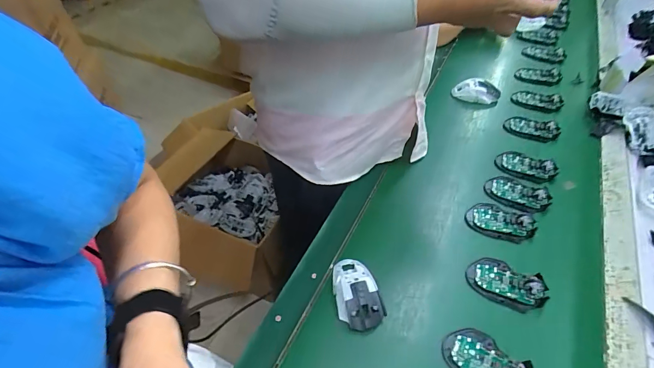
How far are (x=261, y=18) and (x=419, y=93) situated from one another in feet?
1.122

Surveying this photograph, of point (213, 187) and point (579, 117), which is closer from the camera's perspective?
point (579, 117)

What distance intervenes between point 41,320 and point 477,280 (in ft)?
1.809

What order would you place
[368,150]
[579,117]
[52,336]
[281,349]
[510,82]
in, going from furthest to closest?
[510,82] > [579,117] > [368,150] > [281,349] > [52,336]

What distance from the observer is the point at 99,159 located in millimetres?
210

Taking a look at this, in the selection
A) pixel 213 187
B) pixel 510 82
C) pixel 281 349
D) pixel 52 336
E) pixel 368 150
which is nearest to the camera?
pixel 52 336

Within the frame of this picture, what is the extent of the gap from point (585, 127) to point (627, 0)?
2.920 ft

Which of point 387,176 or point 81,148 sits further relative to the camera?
point 387,176

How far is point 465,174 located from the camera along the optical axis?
739 millimetres

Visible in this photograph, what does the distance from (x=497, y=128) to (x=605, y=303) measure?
0.438m

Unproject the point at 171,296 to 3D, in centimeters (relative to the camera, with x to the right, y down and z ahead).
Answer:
(-11.5, 8.3, 26.0)

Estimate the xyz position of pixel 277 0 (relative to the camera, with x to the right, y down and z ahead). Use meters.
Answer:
(-0.054, -0.197, 0.377)

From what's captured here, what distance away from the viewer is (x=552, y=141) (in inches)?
31.66

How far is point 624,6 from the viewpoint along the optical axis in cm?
128.9

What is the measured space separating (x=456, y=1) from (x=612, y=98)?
0.677 m

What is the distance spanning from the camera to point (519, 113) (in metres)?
0.871

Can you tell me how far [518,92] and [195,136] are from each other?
1291 millimetres

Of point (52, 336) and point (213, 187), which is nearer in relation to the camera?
point (52, 336)

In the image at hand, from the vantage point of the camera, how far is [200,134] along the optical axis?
1.574 m

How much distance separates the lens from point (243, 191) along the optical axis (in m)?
1.303

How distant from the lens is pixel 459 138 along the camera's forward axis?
81.3 cm

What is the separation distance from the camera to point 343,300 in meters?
0.527

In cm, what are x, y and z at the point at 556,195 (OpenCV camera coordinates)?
(44.9, 2.2, 68.9)
